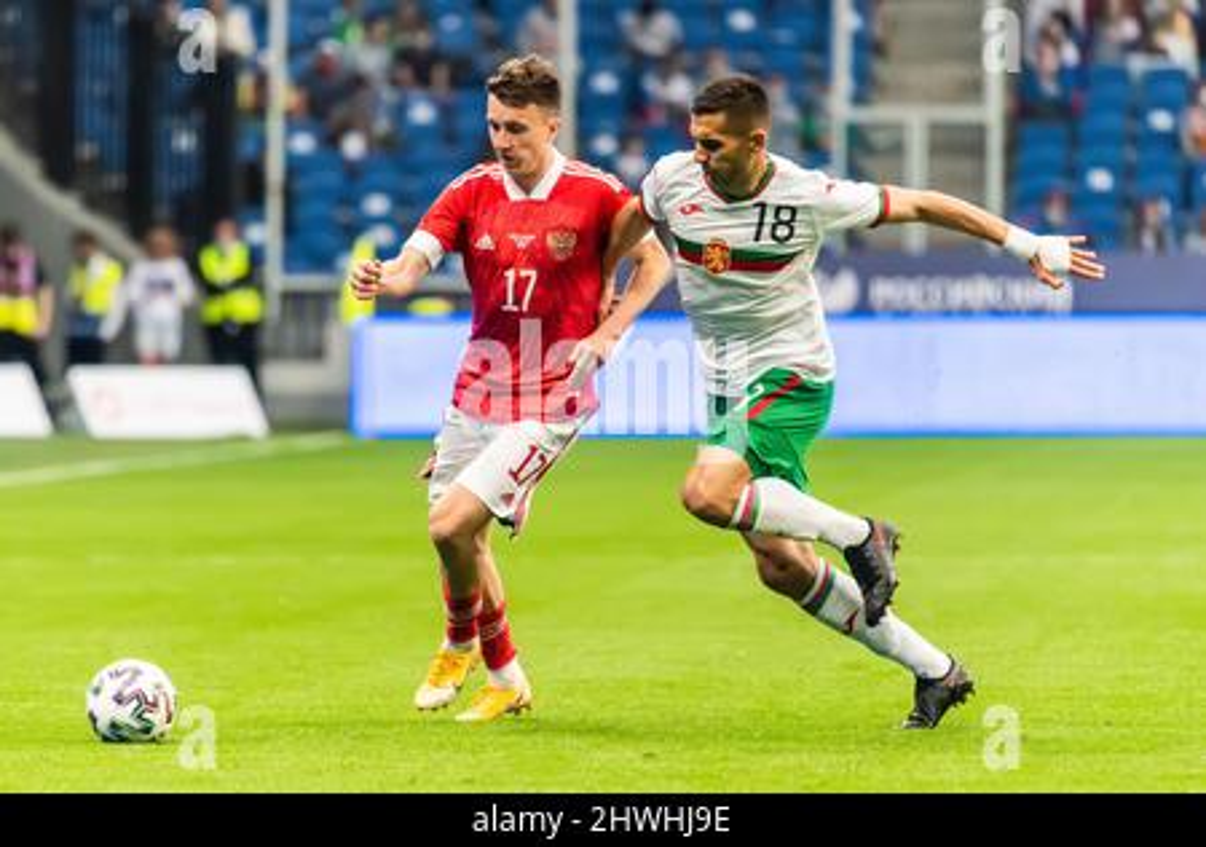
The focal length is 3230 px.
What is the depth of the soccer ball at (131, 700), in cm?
1052.3
